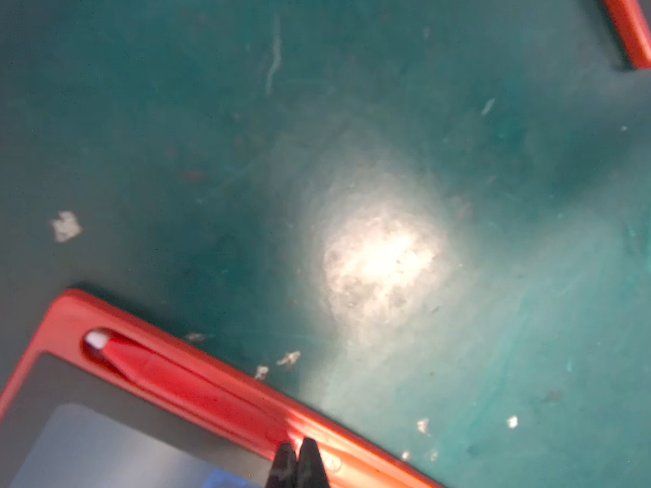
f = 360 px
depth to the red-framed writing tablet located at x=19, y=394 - 8.4 cm
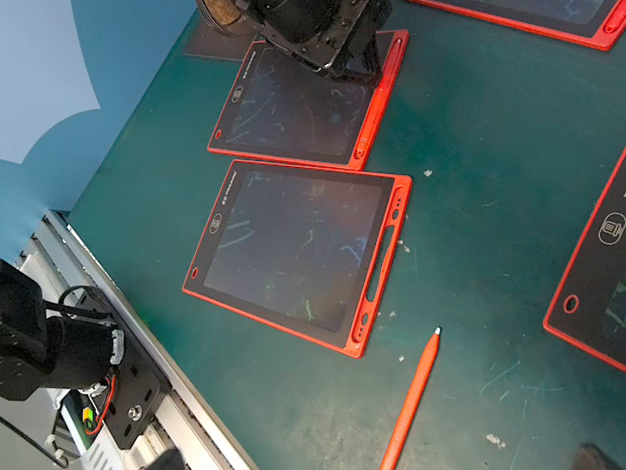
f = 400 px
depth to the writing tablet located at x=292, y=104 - 45.4 cm
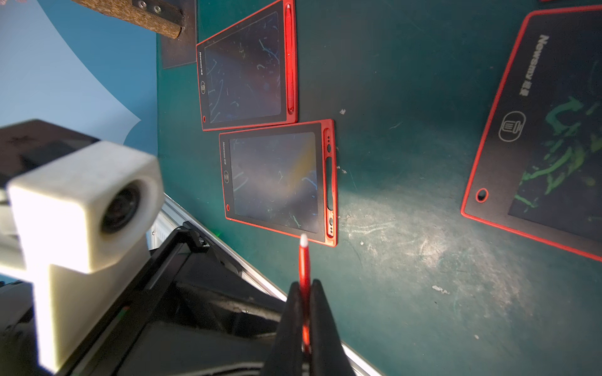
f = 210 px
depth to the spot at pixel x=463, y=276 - 18.8 cm
